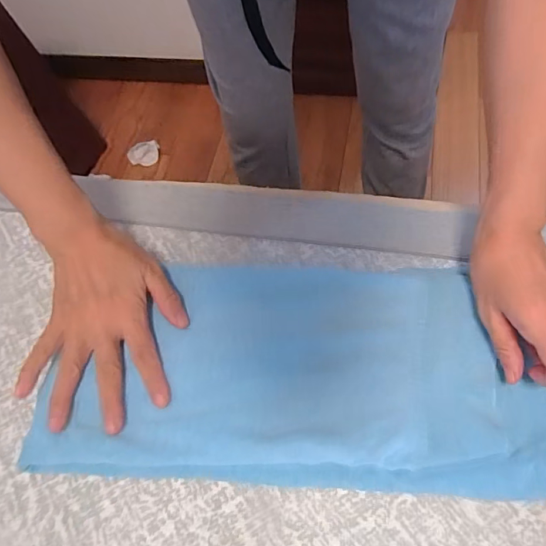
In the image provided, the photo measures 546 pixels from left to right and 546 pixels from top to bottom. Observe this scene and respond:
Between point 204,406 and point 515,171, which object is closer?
point 515,171

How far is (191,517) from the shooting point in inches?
13.74

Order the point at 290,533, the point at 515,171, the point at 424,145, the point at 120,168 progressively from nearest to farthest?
1. the point at 515,171
2. the point at 290,533
3. the point at 424,145
4. the point at 120,168

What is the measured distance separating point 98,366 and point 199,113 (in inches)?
45.53

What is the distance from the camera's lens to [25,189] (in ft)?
1.213

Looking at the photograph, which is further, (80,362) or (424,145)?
(424,145)

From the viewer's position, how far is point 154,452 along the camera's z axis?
0.345 meters

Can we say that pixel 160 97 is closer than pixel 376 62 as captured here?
No

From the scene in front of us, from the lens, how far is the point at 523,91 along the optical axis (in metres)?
0.278

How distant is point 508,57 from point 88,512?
19.14 inches

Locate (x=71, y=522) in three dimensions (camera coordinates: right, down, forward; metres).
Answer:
(-0.161, 0.208, 0.367)

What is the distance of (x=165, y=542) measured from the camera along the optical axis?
1.134 feet

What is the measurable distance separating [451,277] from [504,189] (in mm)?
93

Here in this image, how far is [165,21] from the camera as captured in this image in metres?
0.963

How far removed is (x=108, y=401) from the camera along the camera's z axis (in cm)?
37.3

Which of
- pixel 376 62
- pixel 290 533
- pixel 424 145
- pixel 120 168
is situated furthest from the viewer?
pixel 120 168

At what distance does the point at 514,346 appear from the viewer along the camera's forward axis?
0.300 m

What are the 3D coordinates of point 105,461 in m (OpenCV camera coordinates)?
(-0.132, 0.155, 0.359)

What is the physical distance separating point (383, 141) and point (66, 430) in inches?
23.83

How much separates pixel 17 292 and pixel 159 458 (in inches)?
10.18

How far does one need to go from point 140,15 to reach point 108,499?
3.037 ft

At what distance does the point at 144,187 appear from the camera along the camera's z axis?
53.8 centimetres

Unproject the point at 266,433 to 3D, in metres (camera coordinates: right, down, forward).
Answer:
(-0.002, 0.126, 0.324)
